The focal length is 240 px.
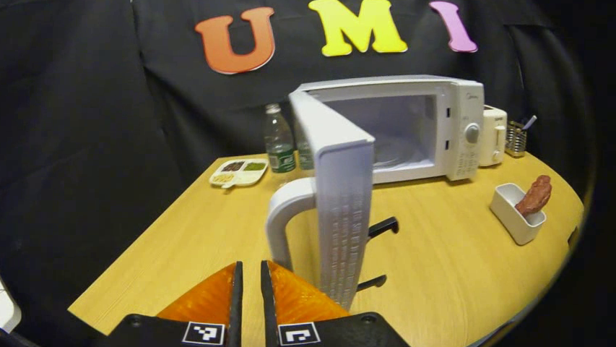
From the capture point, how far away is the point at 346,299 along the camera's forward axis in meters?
0.143

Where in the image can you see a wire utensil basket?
(514,138)

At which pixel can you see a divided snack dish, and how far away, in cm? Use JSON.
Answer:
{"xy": [240, 173], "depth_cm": 62.7}

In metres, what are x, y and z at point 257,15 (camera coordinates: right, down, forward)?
(-0.152, -0.674, 0.664)

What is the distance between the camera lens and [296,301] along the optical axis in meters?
0.097

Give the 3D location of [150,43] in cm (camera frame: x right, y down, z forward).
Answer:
(-60.6, -61.2, 63.1)

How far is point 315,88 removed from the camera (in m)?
0.398

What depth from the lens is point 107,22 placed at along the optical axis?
1.449 feet

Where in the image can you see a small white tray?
[510, 216]

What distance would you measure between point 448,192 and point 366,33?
2.293 feet

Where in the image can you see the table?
(448, 275)

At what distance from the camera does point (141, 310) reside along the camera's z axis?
20.9 centimetres

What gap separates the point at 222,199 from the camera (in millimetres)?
521

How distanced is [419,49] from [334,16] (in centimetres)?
36.8

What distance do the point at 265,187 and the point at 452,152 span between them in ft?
1.482

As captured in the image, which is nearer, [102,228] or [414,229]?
[414,229]

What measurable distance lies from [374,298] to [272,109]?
0.436 metres

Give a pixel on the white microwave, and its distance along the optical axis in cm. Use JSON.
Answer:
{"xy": [452, 116], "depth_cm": 40.1}

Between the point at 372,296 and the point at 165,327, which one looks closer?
the point at 165,327

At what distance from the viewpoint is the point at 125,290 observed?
23.9 centimetres

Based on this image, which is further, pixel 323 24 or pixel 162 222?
pixel 323 24

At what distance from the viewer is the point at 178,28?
0.634 meters
